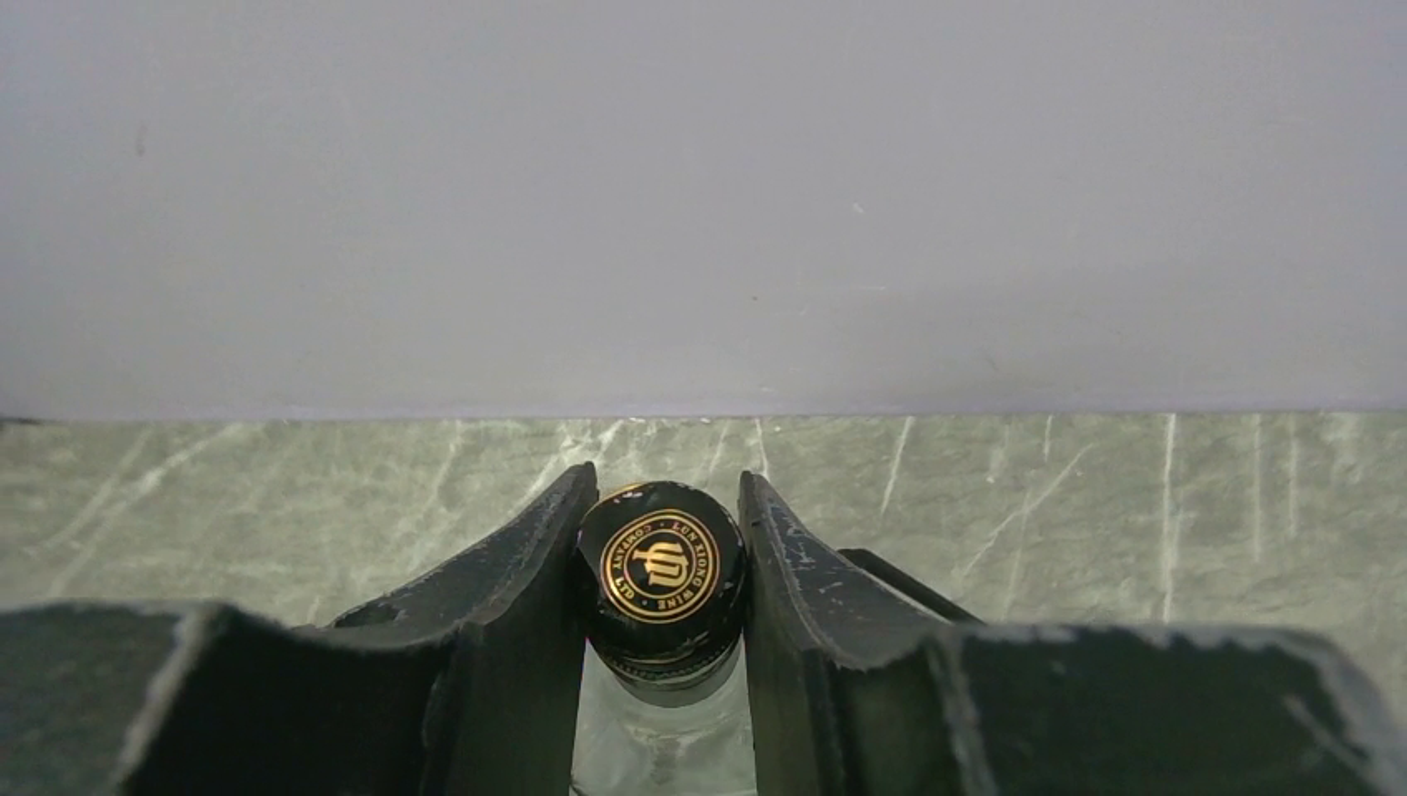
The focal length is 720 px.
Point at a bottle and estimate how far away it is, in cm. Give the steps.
Pixel: (661, 554)
Edges: (589, 640), (738, 637)
Apparent span = sqrt((738 - 589)**2 + (640 - 637)**2) = 149 px
Real span ~ 2.5 cm
Depth = focal length * real span / apparent span = 720 * 2.5 / 149 = 12.1 cm
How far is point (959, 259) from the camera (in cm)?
32.8
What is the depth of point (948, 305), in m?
0.355
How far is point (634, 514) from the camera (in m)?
0.120
